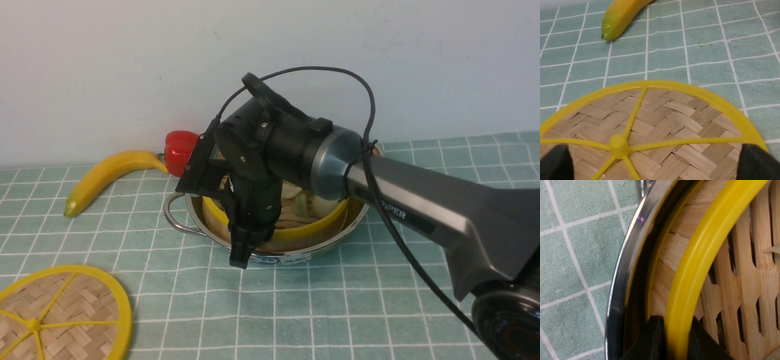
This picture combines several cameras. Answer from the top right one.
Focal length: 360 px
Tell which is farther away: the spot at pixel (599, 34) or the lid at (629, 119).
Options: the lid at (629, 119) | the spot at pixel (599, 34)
the spot at pixel (599, 34)
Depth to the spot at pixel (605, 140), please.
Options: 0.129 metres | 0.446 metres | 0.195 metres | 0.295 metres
0.295 metres
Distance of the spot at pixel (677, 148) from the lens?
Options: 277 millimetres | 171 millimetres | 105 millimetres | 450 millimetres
277 millimetres
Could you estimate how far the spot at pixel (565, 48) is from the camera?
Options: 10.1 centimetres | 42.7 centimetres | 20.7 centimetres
42.7 centimetres
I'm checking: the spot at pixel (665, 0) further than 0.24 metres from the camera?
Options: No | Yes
Yes
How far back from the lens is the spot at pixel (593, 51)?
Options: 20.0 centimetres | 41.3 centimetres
41.3 centimetres
